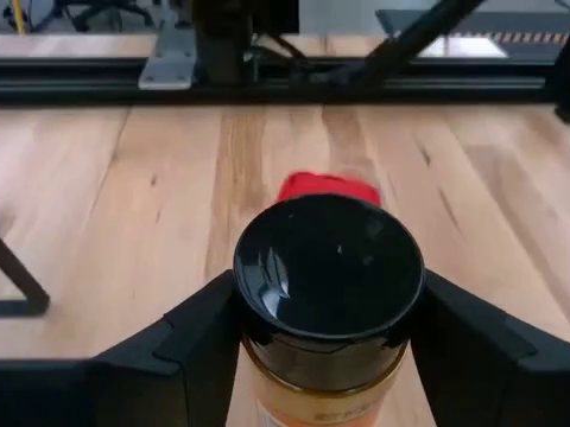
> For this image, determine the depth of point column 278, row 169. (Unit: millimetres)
330
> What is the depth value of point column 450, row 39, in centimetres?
54.4
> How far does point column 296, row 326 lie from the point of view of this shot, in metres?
0.076
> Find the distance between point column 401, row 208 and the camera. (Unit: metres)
0.297
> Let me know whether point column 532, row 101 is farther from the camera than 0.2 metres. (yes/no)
yes
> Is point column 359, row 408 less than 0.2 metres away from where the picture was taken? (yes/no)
yes
